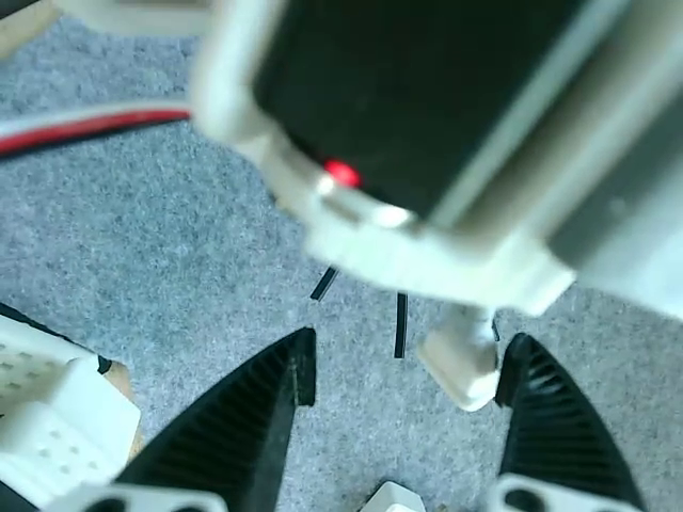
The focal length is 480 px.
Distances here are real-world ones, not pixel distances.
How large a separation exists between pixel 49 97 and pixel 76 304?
0.298ft

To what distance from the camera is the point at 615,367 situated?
12.89 inches

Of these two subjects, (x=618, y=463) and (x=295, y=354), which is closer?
(x=618, y=463)

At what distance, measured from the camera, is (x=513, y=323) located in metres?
0.294

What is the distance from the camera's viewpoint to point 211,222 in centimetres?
22.9

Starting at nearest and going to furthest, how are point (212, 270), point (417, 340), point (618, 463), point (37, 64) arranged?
point (618, 463) → point (37, 64) → point (212, 270) → point (417, 340)

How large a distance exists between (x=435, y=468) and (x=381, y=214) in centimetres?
28.7

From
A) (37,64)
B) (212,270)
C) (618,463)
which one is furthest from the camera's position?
(212,270)

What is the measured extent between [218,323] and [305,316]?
0.045 m

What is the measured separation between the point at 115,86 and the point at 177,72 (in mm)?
26

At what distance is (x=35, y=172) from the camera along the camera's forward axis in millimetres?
204

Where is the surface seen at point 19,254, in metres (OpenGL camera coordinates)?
(-0.147, 0.001, -0.211)

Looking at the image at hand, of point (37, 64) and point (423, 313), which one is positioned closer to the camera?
point (37, 64)

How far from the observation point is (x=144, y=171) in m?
0.215

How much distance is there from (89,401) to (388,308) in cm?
15.2

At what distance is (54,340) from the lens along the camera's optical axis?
0.721 feet

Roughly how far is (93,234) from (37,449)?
0.300 feet

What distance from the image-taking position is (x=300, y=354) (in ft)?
0.378

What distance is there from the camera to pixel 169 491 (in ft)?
0.251

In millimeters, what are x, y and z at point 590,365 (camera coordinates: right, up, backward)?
(156, -72, -320)

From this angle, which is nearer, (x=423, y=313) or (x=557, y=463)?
(x=557, y=463)

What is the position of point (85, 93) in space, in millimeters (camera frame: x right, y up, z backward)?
(-112, 68, -201)

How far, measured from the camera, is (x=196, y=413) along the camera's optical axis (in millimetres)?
94
